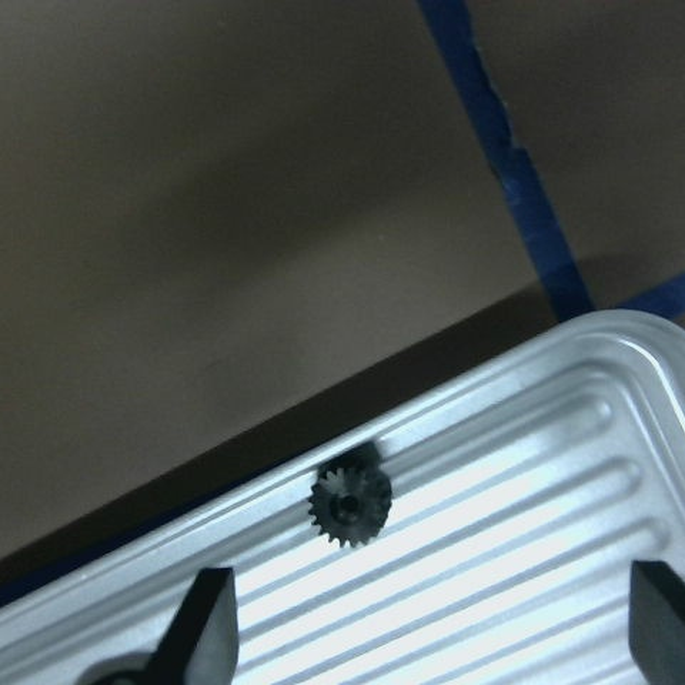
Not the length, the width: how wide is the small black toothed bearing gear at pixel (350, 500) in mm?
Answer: About 21 mm.
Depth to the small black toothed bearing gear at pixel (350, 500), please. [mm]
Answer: 180 mm.
